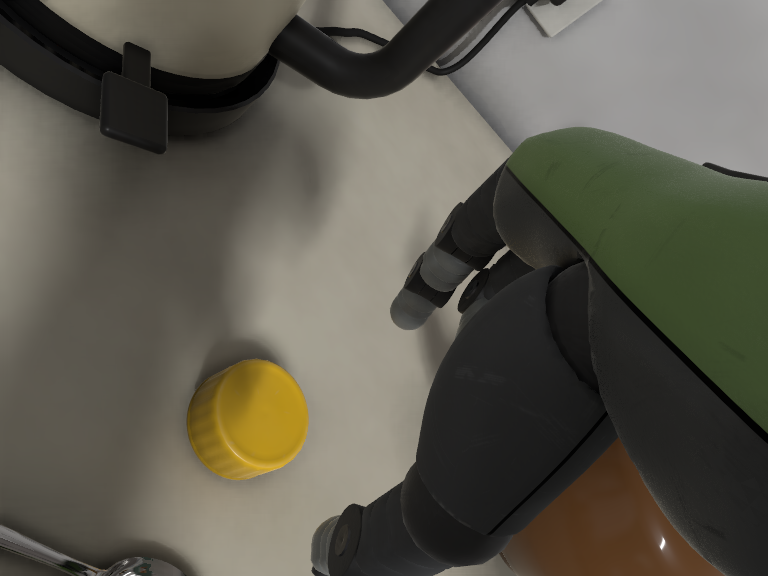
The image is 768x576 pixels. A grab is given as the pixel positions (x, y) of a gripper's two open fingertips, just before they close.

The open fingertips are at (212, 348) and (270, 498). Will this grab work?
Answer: Yes

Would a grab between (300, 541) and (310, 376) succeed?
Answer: No

